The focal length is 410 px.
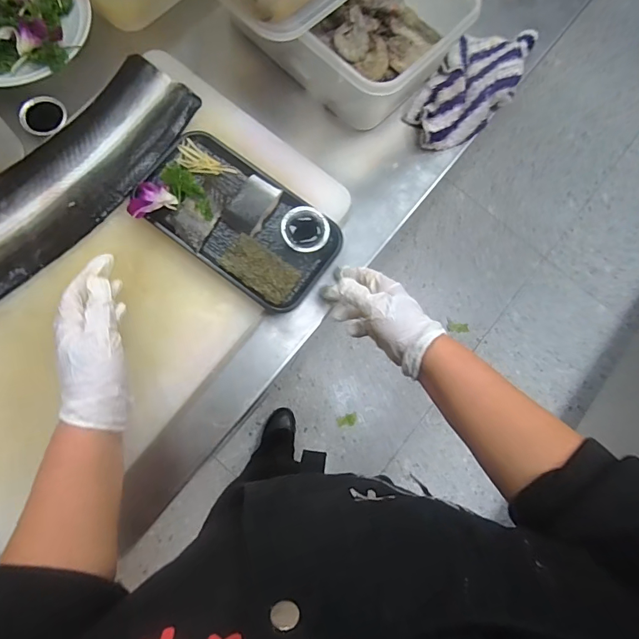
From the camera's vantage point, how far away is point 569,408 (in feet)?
4.52

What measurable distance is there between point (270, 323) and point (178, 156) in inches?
9.09

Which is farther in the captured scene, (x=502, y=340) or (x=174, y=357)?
(x=502, y=340)

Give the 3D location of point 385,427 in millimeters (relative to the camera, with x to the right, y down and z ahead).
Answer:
(203, 327, 1300)

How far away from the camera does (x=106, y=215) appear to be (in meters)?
0.48

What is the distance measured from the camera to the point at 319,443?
1.28 m

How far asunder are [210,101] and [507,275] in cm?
122.6

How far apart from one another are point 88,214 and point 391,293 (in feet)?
1.18

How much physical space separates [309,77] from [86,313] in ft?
1.31

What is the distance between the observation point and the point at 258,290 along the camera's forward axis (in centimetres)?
46.5

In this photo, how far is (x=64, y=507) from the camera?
0.32 metres

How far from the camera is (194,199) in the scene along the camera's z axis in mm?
476

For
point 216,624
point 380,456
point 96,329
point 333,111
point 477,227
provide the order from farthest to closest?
point 477,227, point 380,456, point 333,111, point 96,329, point 216,624

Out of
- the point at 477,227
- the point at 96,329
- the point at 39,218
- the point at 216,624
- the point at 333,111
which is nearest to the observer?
the point at 216,624

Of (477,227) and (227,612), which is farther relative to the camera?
(477,227)

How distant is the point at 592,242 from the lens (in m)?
1.50

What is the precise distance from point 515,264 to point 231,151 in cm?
123.6

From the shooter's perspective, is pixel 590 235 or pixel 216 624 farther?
pixel 590 235

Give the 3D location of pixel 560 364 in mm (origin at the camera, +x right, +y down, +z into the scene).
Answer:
(802, 146, 1411)

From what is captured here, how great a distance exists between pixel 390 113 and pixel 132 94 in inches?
13.42

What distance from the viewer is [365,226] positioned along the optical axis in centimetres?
53.8

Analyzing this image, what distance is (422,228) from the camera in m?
1.44

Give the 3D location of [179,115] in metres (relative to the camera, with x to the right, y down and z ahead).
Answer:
(-0.177, -0.260, 0.509)
